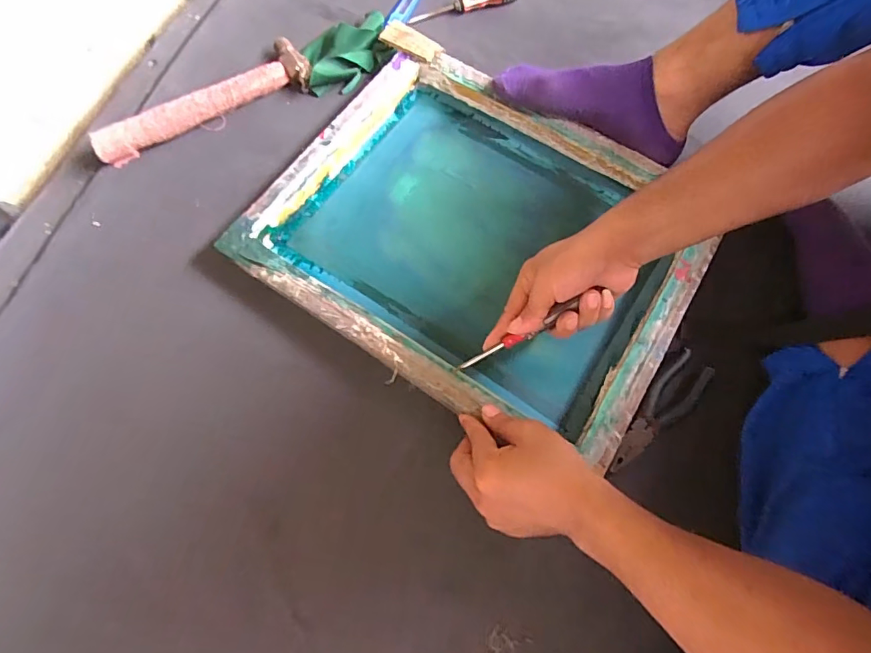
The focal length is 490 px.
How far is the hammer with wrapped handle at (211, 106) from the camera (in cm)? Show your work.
Endpoints: (96, 159), (304, 56)
Physical size ≈ 29.0 cm
Size in pixels = √((304 - 96)² + (159 - 56)²) = 232 px
Depth = focal length × physical size / size in pixels = 490 × 29.0 / 232 = 61.2 cm
